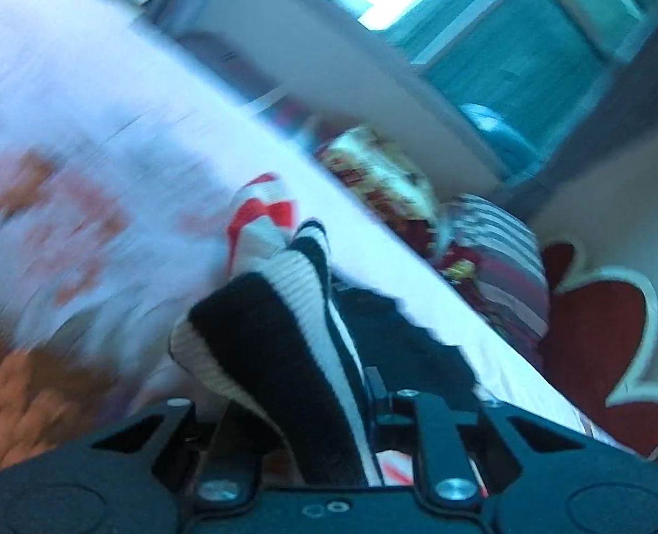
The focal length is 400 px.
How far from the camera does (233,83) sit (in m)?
1.373

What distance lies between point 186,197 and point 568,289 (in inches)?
73.88

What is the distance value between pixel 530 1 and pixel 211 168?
2084mm

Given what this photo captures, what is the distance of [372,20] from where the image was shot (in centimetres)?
176.0

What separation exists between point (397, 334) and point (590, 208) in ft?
6.740

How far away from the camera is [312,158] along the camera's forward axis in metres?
1.306

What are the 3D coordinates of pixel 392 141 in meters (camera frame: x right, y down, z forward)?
(0.290, -0.582, 1.788)

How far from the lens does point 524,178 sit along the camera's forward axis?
6.018 ft

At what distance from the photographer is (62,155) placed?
0.222m

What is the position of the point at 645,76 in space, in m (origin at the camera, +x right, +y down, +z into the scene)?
(1.609, -1.002, 1.402)

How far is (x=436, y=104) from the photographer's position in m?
1.753

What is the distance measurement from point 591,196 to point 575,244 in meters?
0.306

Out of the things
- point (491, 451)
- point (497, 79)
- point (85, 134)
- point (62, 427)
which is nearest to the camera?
point (491, 451)

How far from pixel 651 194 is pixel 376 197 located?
1.583m

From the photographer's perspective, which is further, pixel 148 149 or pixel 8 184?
pixel 148 149

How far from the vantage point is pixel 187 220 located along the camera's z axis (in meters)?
0.277

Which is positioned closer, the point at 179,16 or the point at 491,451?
the point at 491,451

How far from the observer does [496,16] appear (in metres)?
1.620

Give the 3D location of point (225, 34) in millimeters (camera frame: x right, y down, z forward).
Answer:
(-493, -1103, 1627)

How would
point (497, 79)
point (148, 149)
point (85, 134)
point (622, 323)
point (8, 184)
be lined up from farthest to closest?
point (497, 79)
point (622, 323)
point (148, 149)
point (85, 134)
point (8, 184)

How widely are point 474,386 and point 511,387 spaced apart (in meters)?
0.144

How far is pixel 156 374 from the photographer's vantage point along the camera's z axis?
0.179 meters

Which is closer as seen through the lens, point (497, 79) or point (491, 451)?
point (491, 451)
